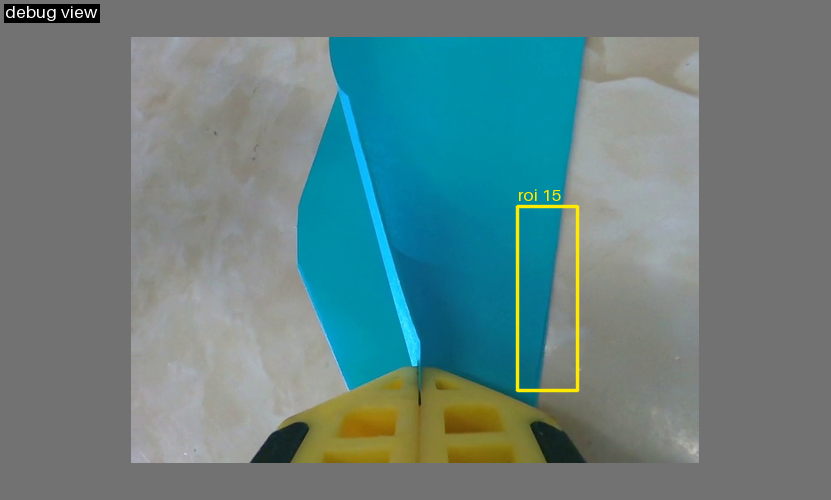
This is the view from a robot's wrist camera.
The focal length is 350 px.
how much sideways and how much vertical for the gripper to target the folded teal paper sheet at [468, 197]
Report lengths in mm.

Right: 17 mm, up: 40 mm.

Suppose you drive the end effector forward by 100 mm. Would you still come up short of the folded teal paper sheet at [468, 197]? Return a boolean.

False

